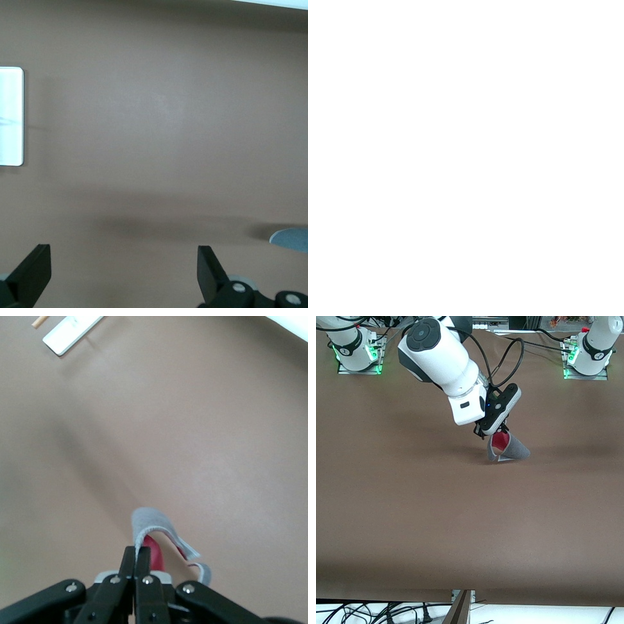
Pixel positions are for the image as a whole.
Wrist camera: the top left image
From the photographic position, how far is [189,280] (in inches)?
24.36

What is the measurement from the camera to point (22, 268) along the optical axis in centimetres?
11.9

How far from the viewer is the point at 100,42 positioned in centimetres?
58.3

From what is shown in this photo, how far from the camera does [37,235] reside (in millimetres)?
605

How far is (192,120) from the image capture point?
59.8cm

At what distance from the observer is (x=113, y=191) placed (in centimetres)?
60.3

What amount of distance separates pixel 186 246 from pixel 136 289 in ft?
0.550

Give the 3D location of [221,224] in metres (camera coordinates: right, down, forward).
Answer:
(0.165, 0.173, 0.613)

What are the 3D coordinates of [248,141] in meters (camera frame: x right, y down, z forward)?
(0.225, -0.030, 0.603)

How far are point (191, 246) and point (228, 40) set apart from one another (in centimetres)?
49.8

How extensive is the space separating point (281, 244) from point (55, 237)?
1.804 ft

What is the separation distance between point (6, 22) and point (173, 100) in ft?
1.442

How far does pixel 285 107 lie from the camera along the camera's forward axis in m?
0.601

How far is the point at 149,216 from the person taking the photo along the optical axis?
0.608 m
